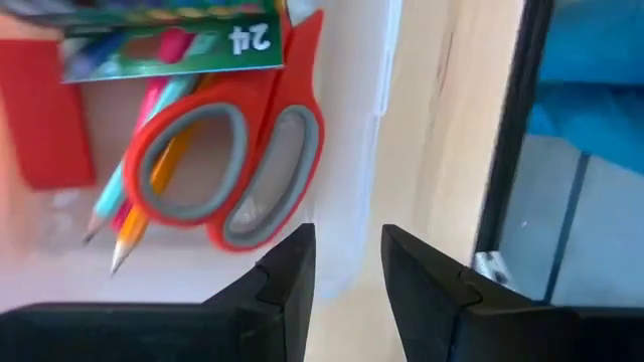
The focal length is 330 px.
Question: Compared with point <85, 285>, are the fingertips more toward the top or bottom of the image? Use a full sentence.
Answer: The fingertips are closer to the top edge than point <85, 285>.

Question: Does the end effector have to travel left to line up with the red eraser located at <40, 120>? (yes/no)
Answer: Yes

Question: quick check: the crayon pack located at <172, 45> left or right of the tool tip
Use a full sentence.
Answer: The side of the gripper that the crayon pack located at <172, 45> is on is the left.

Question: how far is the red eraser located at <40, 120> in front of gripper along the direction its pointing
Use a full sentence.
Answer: The fingertips would come level with the red eraser located at <40, 120> after a forward move of 0.6 inches.

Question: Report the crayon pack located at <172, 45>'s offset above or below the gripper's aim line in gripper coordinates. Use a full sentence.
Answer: The up/down move of the end effector in its own frame that lines it up with the crayon pack located at <172, 45> is 2.4 inches up.

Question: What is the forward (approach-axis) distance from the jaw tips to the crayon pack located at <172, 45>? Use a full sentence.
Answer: Ignoring sideways offset, the crayon pack located at <172, 45> is ahead of the fingertips along the gripper's pointing direction by 0.7 inches.

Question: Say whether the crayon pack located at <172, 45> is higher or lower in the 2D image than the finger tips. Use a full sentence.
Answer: In the 2D image, the crayon pack located at <172, 45> appears higher than the finger tips.

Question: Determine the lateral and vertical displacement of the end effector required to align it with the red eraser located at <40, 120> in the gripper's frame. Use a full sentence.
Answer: To center the red eraser located at <40, 120> on the tool axis, the gripper moves 4.3 inches left and 1.5 inches up.

